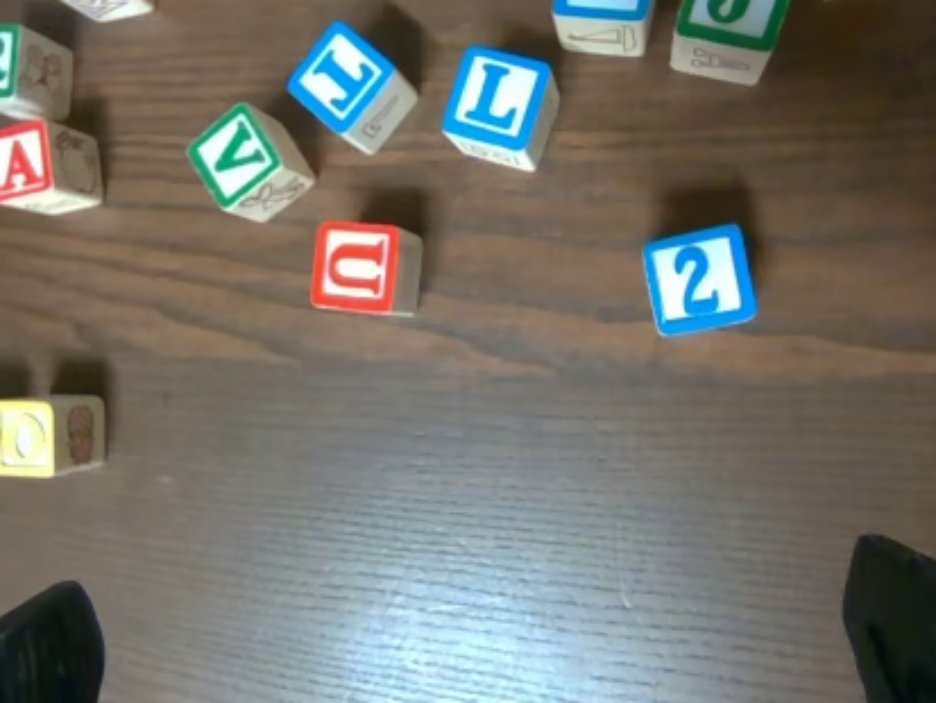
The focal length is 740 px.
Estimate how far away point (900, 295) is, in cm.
23.9
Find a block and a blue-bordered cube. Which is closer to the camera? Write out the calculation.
Block: at (350, 87), depth: about 25.4 cm
Blue-bordered cube: at (696, 264), depth: about 22.6 cm
Compare the depths: 22.6 < 25.4
Answer: blue-bordered cube
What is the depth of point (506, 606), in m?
0.273
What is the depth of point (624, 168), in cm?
26.0
